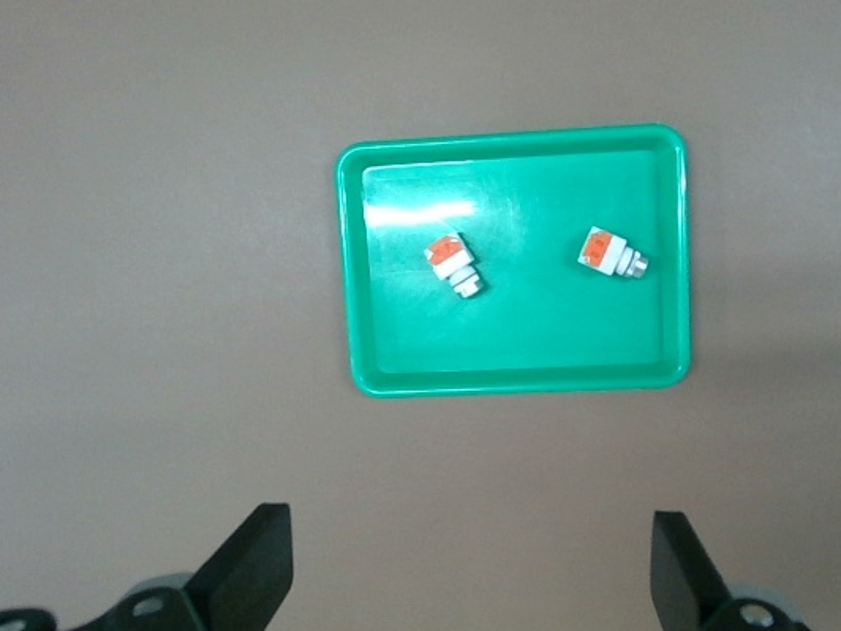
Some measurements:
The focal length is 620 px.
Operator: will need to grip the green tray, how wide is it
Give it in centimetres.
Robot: 33.7 cm
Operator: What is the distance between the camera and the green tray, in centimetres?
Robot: 62.6 cm
